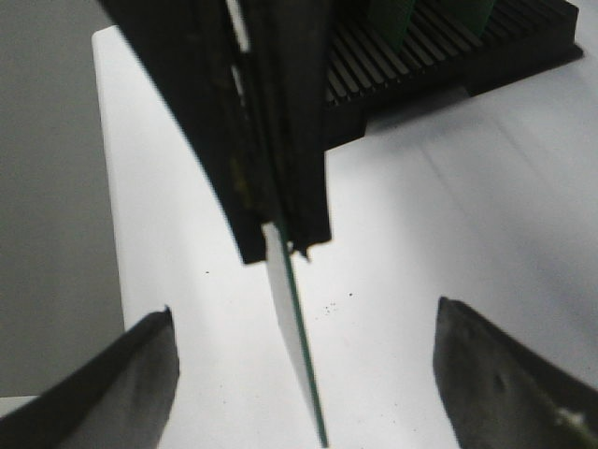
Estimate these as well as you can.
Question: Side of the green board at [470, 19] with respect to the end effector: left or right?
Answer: Right

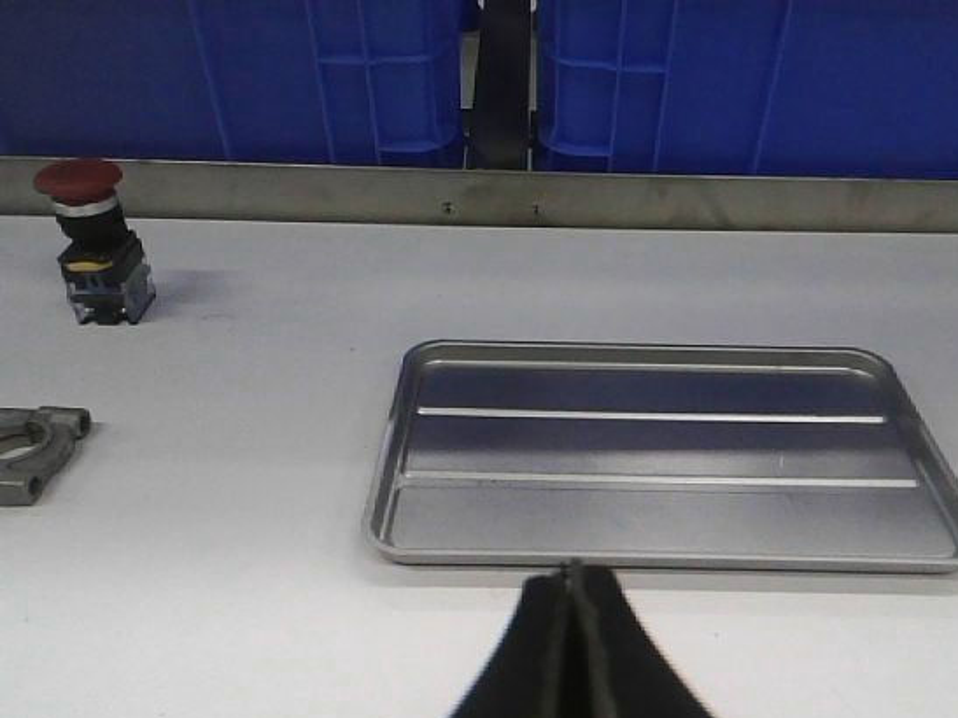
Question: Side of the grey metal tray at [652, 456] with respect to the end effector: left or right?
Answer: Right

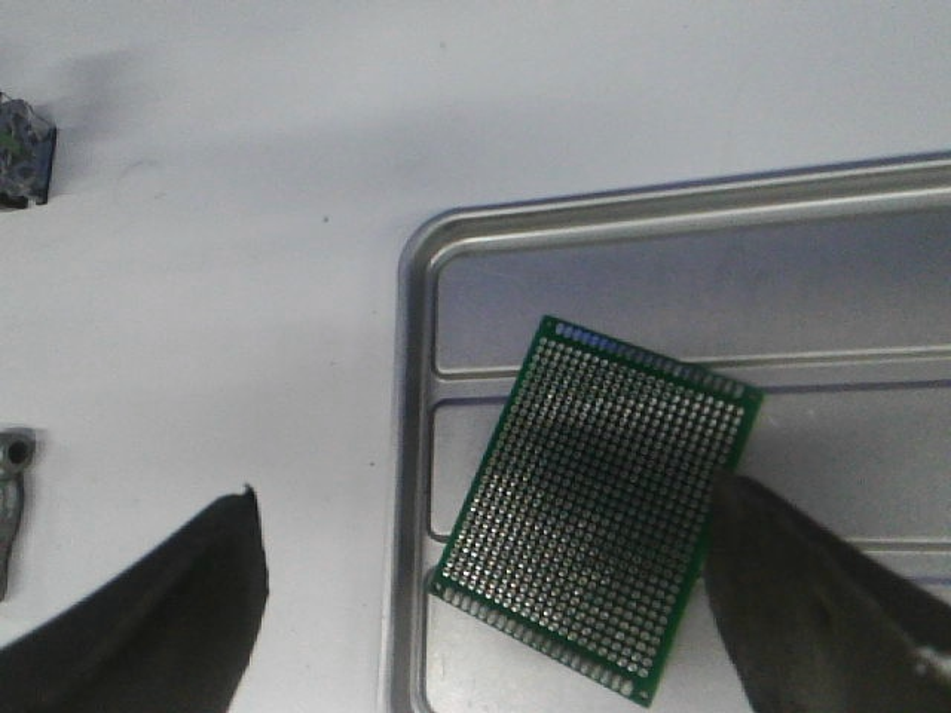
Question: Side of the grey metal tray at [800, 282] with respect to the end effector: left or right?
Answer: Right

